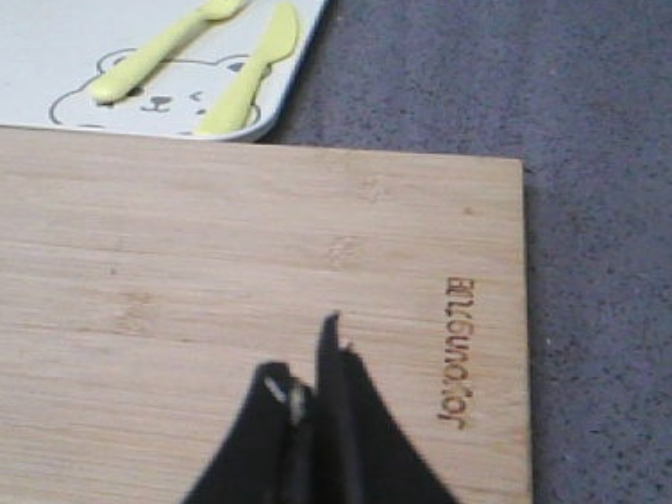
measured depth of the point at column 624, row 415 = 30.7 cm
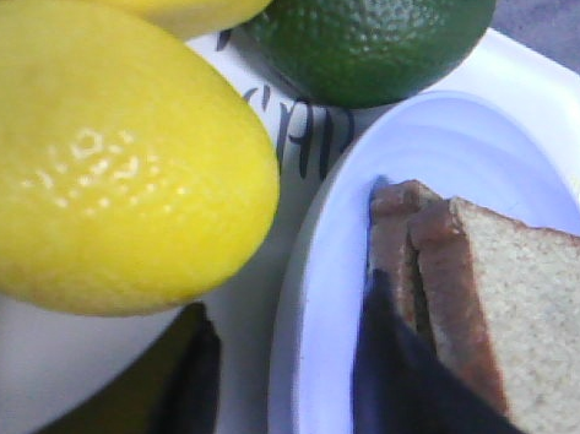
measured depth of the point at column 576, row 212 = 28.4 cm
